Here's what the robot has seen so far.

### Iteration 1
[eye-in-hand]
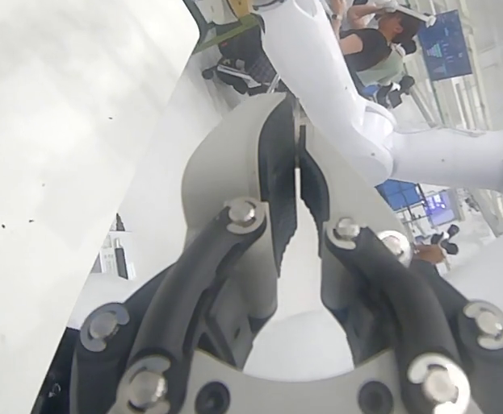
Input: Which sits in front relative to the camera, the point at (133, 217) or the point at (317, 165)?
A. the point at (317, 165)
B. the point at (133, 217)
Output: A. the point at (317, 165)

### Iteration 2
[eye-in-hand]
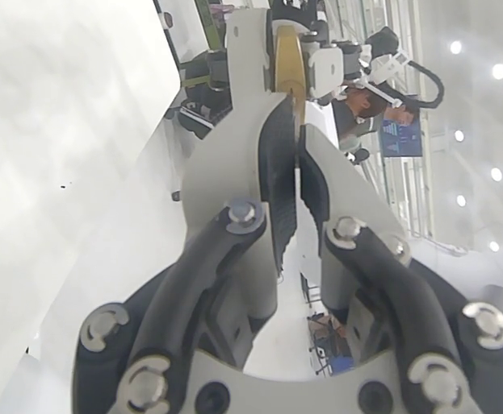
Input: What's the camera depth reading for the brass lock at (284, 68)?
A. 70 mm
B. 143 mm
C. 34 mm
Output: B. 143 mm
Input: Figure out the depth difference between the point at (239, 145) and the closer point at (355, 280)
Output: 23 mm
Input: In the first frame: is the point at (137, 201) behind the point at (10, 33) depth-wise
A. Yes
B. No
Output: A. Yes
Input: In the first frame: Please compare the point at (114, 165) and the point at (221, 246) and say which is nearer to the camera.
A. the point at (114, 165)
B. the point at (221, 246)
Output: B. the point at (221, 246)
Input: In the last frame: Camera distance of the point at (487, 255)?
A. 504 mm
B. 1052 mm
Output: A. 504 mm
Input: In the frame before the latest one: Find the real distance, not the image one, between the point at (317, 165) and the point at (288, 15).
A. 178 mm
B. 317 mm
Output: B. 317 mm
